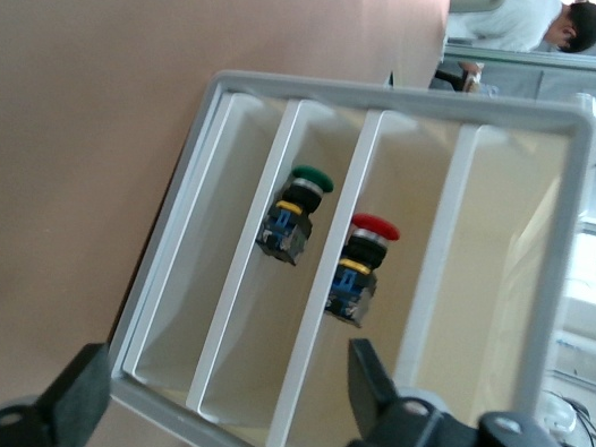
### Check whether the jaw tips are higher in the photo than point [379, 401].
yes

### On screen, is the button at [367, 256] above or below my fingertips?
above

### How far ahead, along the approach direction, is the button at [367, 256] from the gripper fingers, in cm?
around 14.5cm

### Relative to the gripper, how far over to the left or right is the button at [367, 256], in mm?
87mm to the right

